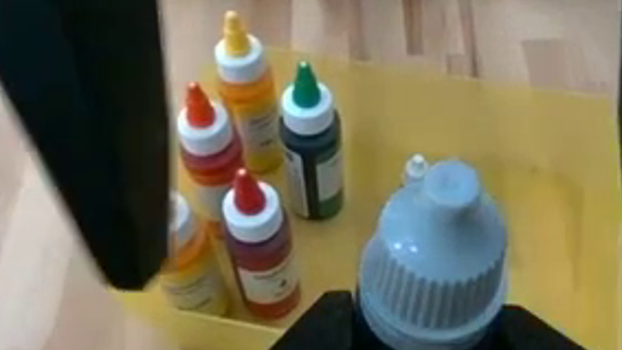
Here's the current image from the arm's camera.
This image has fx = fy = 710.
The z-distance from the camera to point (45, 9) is 6.7 cm.
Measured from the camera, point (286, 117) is 38.7 cm away.
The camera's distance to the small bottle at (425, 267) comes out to 7.6 cm.
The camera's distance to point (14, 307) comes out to 43.1 cm.
